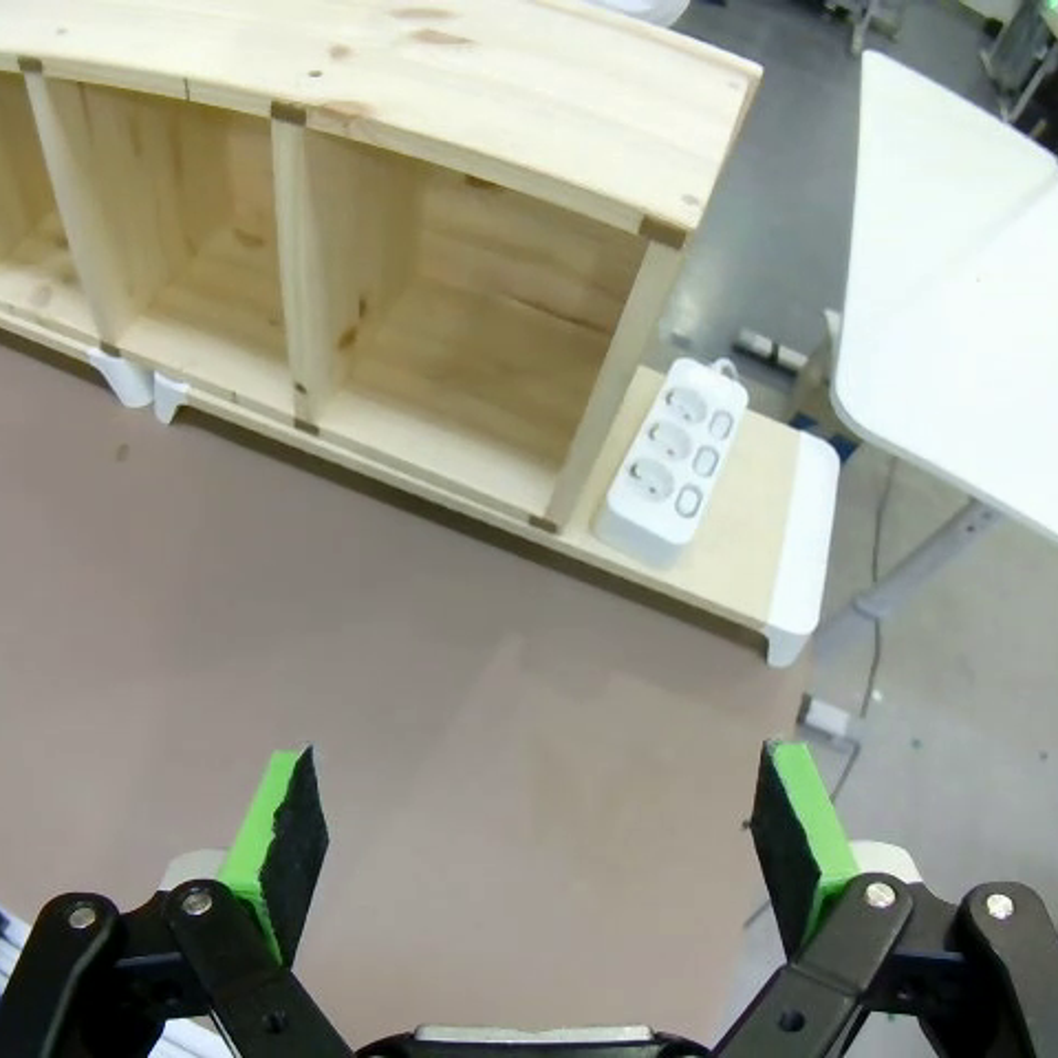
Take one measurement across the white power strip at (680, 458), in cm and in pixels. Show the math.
Real size ≈ 6.9 cm
Edges: (637, 437), (718, 477)
Apparent size = sqrt((718 - 637)^2 + (477 - 437)^2) = 90 px
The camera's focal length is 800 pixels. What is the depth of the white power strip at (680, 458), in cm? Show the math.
Depth = focal length * real size / apparent size = 800 * 6.9 / 90 = 61.3 cm
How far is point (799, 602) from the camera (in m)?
0.585
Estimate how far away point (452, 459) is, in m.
0.577
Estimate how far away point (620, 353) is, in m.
0.409
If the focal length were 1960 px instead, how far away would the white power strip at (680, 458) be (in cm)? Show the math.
Depth = focal length * real size / apparent size = 1960 * 6.9 / 90 = 150.3 cm
